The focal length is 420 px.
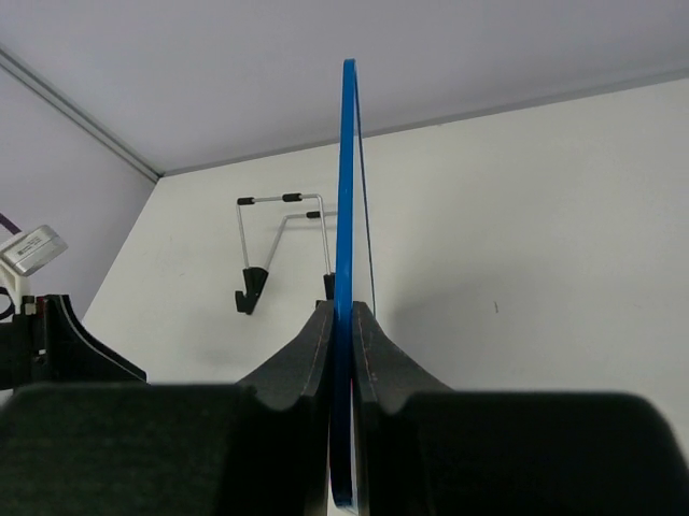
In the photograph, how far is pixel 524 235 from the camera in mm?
467

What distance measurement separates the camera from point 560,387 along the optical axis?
375mm

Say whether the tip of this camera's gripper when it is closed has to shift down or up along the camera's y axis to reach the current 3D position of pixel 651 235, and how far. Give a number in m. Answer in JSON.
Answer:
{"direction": "up", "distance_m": 0.044}

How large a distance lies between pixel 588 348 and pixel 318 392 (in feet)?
1.262

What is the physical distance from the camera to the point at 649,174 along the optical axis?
1.429ft

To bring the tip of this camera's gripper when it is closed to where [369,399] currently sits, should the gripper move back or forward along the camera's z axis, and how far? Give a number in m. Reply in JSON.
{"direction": "back", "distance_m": 0.081}

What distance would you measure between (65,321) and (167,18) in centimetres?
52.0

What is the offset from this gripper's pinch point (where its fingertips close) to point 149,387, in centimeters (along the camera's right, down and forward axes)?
(-1.4, -0.8, -11.7)

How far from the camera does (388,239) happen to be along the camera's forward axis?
22.05 inches

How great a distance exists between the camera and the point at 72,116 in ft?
2.912

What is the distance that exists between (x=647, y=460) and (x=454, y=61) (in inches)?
24.56

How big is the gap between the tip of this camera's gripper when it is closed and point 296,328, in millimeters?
419

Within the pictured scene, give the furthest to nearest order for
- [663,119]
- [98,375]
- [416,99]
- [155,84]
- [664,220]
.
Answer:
[155,84], [416,99], [663,119], [664,220], [98,375]

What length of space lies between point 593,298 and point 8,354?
51.1cm

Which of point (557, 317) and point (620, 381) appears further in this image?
point (557, 317)

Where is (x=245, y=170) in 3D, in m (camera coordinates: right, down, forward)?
(-0.197, -0.185, 0.830)

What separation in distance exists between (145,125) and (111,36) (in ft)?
0.686

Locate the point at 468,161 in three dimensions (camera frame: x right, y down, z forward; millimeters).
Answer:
(165, -137, 562)

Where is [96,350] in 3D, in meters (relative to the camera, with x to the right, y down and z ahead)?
(-0.205, 0.072, 0.342)

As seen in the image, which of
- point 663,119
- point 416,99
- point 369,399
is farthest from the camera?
point 416,99

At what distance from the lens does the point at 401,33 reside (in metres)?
0.553

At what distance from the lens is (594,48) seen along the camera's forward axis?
503 mm

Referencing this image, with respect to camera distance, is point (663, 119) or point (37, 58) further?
point (37, 58)

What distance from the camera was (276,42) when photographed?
616 millimetres

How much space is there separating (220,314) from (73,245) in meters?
0.477

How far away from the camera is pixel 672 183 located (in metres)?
0.420

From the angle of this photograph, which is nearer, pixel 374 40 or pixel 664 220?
pixel 664 220
